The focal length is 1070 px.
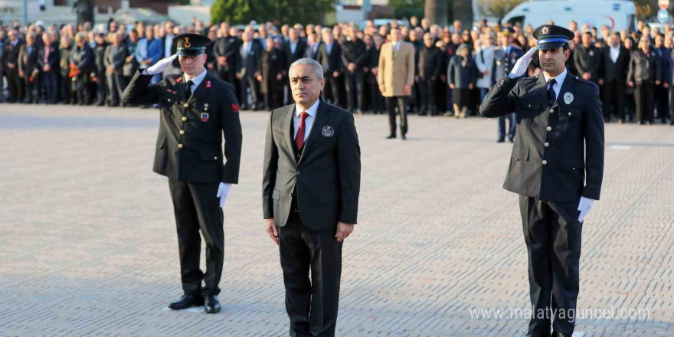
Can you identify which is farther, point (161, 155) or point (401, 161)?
point (401, 161)

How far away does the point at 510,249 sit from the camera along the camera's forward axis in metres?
9.05

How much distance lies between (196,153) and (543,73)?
2339mm

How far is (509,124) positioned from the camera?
1755 cm

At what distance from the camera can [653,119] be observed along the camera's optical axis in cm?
2058

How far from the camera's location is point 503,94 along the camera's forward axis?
631 cm

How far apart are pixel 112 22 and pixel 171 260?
17847mm

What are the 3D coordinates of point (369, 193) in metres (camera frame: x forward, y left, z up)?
(12.09, -0.37, -0.28)

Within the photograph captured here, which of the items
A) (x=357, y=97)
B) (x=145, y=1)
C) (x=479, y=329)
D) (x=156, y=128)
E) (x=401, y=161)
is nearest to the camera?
(x=479, y=329)

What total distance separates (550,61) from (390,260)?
9.54 ft

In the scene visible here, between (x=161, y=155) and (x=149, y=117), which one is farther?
(x=149, y=117)

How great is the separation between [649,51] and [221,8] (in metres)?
35.5

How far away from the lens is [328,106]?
5855 mm

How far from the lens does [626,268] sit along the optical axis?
830 centimetres

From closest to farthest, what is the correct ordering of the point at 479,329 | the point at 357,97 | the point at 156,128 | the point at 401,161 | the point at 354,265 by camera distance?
1. the point at 479,329
2. the point at 354,265
3. the point at 401,161
4. the point at 156,128
5. the point at 357,97

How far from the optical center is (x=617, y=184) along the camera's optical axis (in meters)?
12.7

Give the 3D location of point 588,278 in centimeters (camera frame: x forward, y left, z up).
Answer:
(796, -187, -82)

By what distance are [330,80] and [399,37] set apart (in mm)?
5976

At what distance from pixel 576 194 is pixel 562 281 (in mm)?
510

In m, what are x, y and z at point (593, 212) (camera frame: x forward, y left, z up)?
(10.80, -2.59, -0.44)

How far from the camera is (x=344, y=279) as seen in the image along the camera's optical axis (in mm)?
7969

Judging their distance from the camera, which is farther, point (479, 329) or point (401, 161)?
point (401, 161)

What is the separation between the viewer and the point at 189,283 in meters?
7.21
